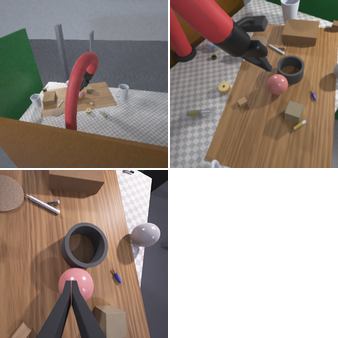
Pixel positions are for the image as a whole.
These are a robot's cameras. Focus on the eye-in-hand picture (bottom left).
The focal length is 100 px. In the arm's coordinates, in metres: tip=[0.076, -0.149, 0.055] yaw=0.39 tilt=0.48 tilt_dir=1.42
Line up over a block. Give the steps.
Block: at (22, 330)
Going straight down, the gripper lands at: (64, 282)
Error right in the image ≈ -0.066 m
Error up in the image ≈ -0.084 m
Image right, in the arm's axes = (cos(yaw), sin(yaw)) = (cos(0.39), sin(0.39)) = (0.925, 0.380)
Image up, in the arm's axes = (-sin(yaw), cos(yaw)) = (-0.380, 0.925)
Move = error right × image right + error up × image up = -0.066 × (0.925, 0.380) + (-0.084) × (-0.380, 0.925) = (-0.029, -0.103) m
Target = tip + move = (0.076, -0.149) + (-0.029, -0.103) = (0.047, -0.252) m
Distance to move = √((-0.029)² + (-0.103)²) = 0.107 m
Lined up before moving (within 0.02 m)? 0.107 ≥ 0.02, so no
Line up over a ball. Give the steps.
Ball: at (82, 281)
Going straight down, the gripper lands at: (64, 282)
Error right in the image ≈ 0.027 m
Error up in the image ≈ 0.003 m
Image right, in the arm's axes = (cos(yaw), sin(yaw)) = (cos(0.39), sin(0.39)) = (0.925, 0.380)
Image up, in the arm's axes = (-sin(yaw), cos(yaw)) = (-0.380, 0.925)
Move = error right × image right + error up × image up = 0.027 × (0.925, 0.380) + 0.003 × (-0.380, 0.925) = (0.024, 0.013) m
Target = tip + move = (0.076, -0.149) + (0.024, 0.013) = (0.100, -0.136) m
Distance to move = √(0.024² + 0.013²) = 0.027 m
Lined up before moving (within 0.02 m)? 0.027 ≥ 0.02, so no
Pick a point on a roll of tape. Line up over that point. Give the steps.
Roll of tape: at (95, 240)
Going straight down, the gripper lands at: (64, 282)
Error right in the image ≈ 0.079 m
Error up in the image ≈ 0.090 m
Image right, in the arm's axes = (cos(yaw), sin(yaw)) = (cos(0.39), sin(0.39)) = (0.925, 0.380)
Image up, in the arm's axes = (-sin(yaw), cos(yaw)) = (-0.380, 0.925)
Move = error right × image right + error up × image up = 0.079 × (0.925, 0.380) + 0.090 × (-0.380, 0.925) = (0.039, 0.113) m
Target = tip + move = (0.076, -0.149) + (0.039, 0.113) = (0.115, -0.036) m
Distance to move = √(0.039² + 0.113²) = 0.120 m
Lined up before moving (within 0.02 m)? 0.120 ≥ 0.02, so no
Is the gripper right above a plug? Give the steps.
Plug: at (117, 276)
Going straight down, the gripper lands at: (64, 282)
Error right in the image ≈ 0.140 m
Error up in the image ≈ 0.006 m
Image right, in the arm's axes = (cos(yaw), sin(yaw)) = (cos(0.39), sin(0.39)) = (0.925, 0.380)
Image up, in the arm's axes = (-sin(yaw), cos(yaw)) = (-0.380, 0.925)
Move = error right × image right + error up × image up = 0.140 × (0.925, 0.380) + 0.006 × (-0.380, 0.925) = (0.127, 0.059) m
Target = tip + move = (0.076, -0.149) + (0.127, 0.059) = (0.203, -0.090) m
Distance to move = √(0.127² + 0.059²) = 0.140 m
Lined up (within 0.02 m)? 0.140 ≥ 0.02, so no
